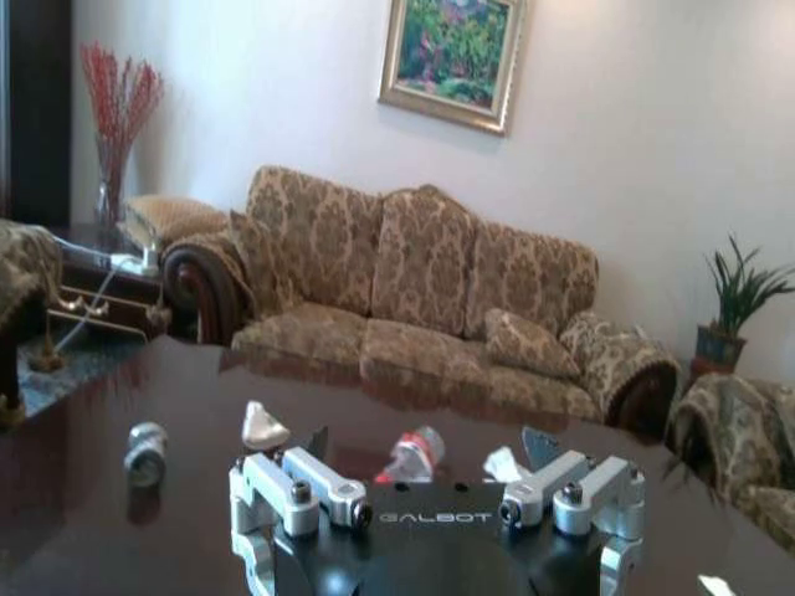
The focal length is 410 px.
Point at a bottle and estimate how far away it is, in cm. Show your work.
Pixel: (417, 452)
Opposite edges: (393, 448), (432, 472)
Apparent size = sqrt((432 - 393)^2 + (472 - 448)^2) = 46 px
Actual size: about 9.4 cm
Distance from the camera = focal length * actual size / apparent size = 410 * 9.4 / 46 = 83.8 cm
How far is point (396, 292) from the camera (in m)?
2.288
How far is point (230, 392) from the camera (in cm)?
105.1
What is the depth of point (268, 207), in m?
2.228
